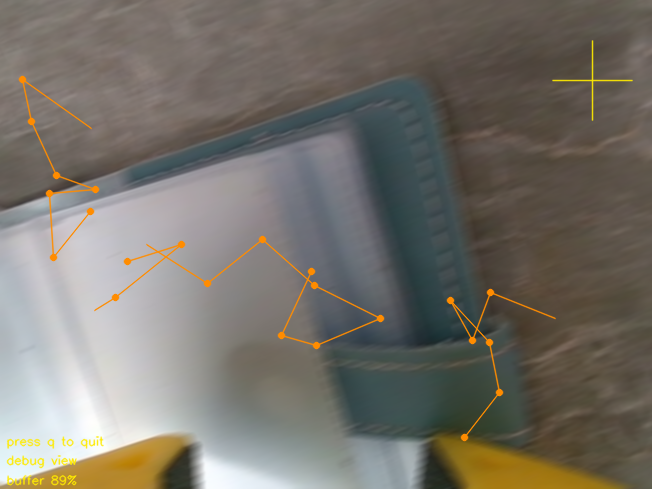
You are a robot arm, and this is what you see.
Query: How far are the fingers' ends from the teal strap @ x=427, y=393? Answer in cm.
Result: about 2.6 cm
